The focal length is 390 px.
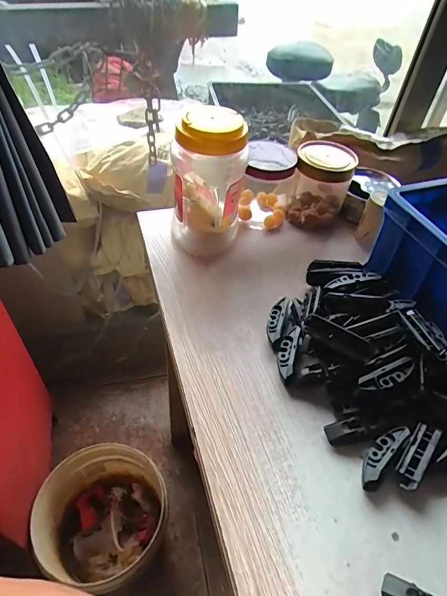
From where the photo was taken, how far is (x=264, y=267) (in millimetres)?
555

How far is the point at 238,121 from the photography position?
455 mm

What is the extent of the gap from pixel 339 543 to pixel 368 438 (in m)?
0.095

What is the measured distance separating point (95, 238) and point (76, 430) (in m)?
0.572

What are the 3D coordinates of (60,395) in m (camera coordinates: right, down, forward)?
(-0.491, 0.295, 1.163)

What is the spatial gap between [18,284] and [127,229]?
35.5cm

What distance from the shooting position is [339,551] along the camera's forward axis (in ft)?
1.024

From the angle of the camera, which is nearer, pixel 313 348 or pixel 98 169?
pixel 313 348

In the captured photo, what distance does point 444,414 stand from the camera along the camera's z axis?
370 mm

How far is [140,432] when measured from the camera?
113.3 cm

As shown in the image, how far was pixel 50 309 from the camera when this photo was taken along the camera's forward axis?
1227 mm

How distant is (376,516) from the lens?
13.03 inches

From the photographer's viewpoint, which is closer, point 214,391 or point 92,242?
point 214,391

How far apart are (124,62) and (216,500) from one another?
142.1cm

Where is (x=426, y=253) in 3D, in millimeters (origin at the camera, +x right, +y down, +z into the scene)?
(221, -49, 419)

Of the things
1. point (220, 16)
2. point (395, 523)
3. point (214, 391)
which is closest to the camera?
point (395, 523)

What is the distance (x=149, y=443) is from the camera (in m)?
1.119

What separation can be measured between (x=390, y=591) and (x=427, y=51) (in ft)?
2.565

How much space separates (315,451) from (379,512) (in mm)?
70

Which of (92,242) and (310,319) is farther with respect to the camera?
(92,242)

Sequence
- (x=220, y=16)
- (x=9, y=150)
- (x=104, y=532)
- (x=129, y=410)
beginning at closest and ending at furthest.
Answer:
(x=9, y=150), (x=220, y=16), (x=104, y=532), (x=129, y=410)

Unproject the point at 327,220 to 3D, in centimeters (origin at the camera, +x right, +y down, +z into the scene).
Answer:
(16.0, -11.9, 59.5)

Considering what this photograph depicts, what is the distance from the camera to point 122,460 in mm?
914
